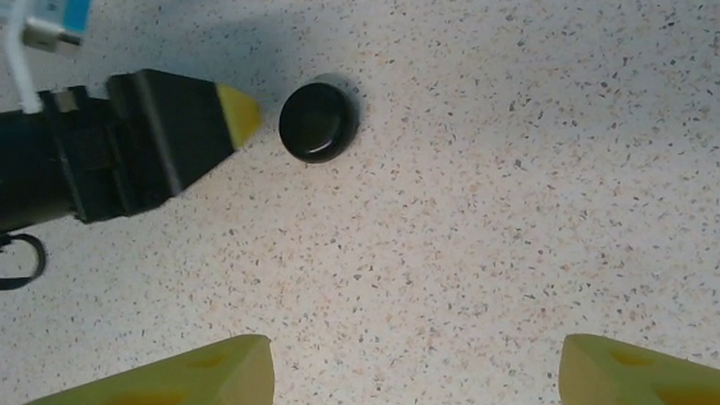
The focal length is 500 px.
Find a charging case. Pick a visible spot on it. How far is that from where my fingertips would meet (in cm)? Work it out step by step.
Where the fingertips would meet: pixel (415, 359), depth ≈ 9.3 cm
Charging case: pixel (317, 122), depth ≈ 29.5 cm
Forward = object depth - fingertip depth = 29.5 - 9.3 = 20.2 cm
Right of the fingertips ≈ -5.5 cm
Down from the fingertips ≈ -6.5 cm
Total distance = √(forward² + right² + down²) = √(20.2² + (-5.5)² + (-6.5)²) = 21.9 cm
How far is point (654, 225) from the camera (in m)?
0.23
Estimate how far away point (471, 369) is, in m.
0.25
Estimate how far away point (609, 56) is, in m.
0.26
